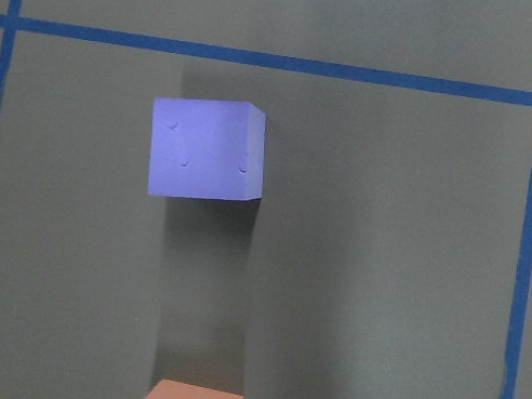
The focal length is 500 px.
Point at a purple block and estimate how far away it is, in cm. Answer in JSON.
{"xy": [205, 151], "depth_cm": 30.5}
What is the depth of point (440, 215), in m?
0.352
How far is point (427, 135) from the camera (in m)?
0.355
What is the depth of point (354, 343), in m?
0.351
